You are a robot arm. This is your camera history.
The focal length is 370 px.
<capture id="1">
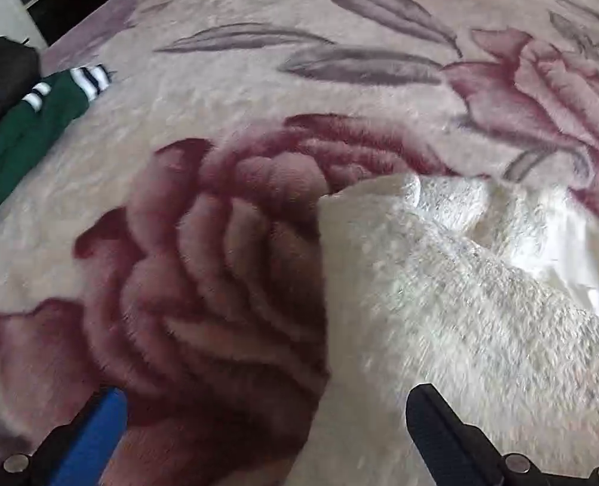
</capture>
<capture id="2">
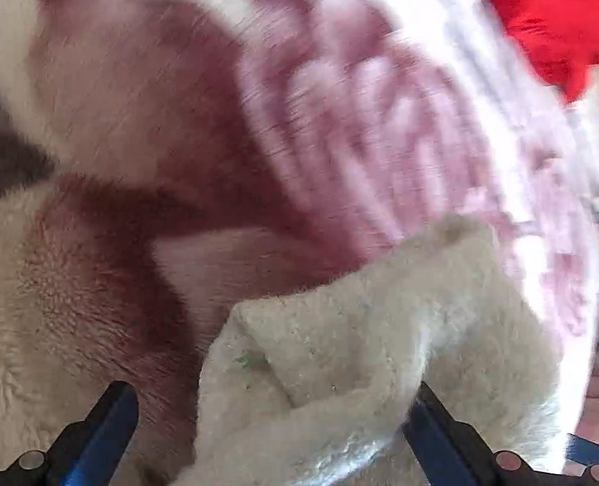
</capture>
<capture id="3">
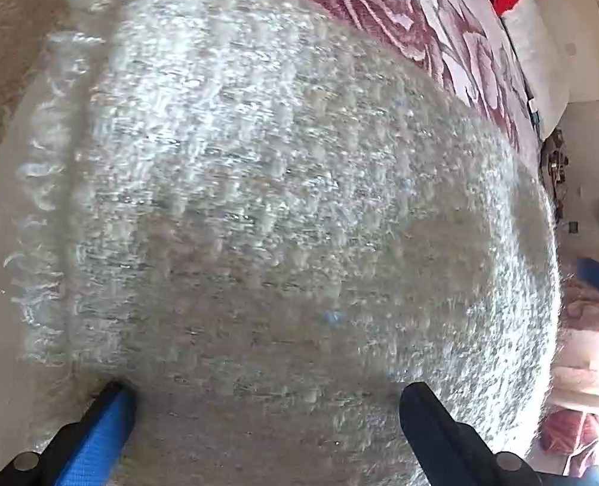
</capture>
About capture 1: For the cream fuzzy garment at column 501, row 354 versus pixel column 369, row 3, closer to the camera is the cream fuzzy garment at column 501, row 354.
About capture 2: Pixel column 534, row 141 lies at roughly twenty inches from the camera.
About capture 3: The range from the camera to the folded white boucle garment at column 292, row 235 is four inches.
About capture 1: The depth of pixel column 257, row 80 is fourteen inches.
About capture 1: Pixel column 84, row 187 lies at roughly twelve inches from the camera.
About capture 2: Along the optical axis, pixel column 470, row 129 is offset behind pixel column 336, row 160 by five inches.
